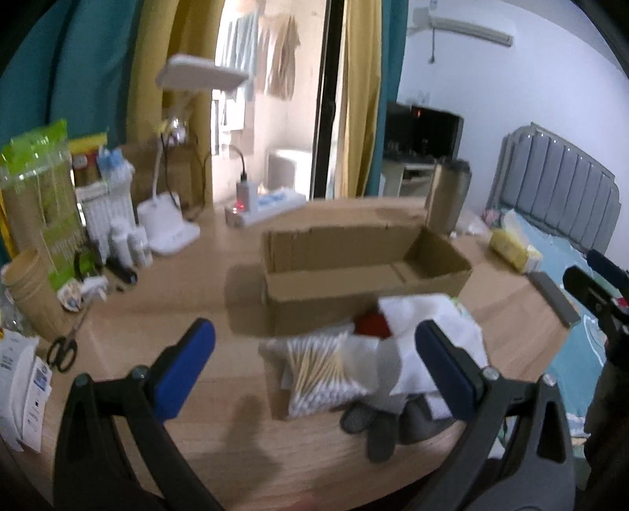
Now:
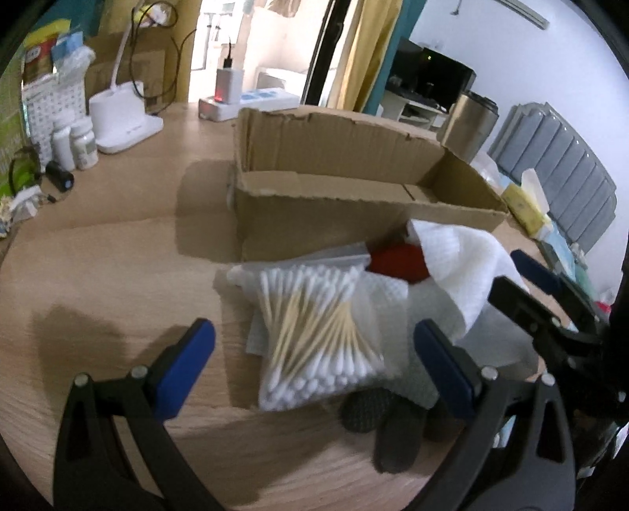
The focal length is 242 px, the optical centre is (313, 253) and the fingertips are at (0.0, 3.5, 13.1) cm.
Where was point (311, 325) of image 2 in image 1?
[316, 368]
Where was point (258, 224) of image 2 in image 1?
[283, 315]
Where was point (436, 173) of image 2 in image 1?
[417, 248]
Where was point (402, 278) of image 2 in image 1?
[377, 335]
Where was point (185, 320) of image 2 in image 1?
[240, 373]
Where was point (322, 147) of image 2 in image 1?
[323, 250]
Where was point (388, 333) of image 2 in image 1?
[363, 369]
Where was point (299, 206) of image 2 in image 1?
[306, 304]
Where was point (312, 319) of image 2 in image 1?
[316, 365]
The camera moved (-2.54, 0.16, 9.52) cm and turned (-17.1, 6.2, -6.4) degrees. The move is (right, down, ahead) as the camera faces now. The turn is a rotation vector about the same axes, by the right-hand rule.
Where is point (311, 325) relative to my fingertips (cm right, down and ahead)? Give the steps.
In image 1: (316, 368)
Lens distortion: too large to triangulate
Depth ≈ 11.0 cm
Right of the camera = (x - centre x) · depth / focal length = (311 - 313) · 11.0 / 242 = -0.1 cm
Down from the camera = (y - centre y) · depth / focal length = (325 - 253) · 11.0 / 242 = 3.3 cm
Offset = (right, down, depth) - fingertips = (-0.1, 3.3, 11.0) - (0.0, 3.5, 13.1) = (-0.1, -0.2, -2.1) cm
Between the fingers? yes
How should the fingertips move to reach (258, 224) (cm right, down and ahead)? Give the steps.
In image 1: (283, 315)
Lens distortion: too large to triangulate
Depth ≈ 13.0 cm
Right of the camera = (x - centre x) · depth / focal length = (258 - 313) · 13.0 / 242 = -3.0 cm
Down from the camera = (y - centre y) · depth / focal length = (224 - 253) · 13.0 / 242 = -1.6 cm
Offset = (right, down, depth) - fingertips = (-3.0, -1.6, 13.0) - (0.0, 3.5, 13.1) = (-3.0, -5.1, -0.1) cm
Between the fingers? no
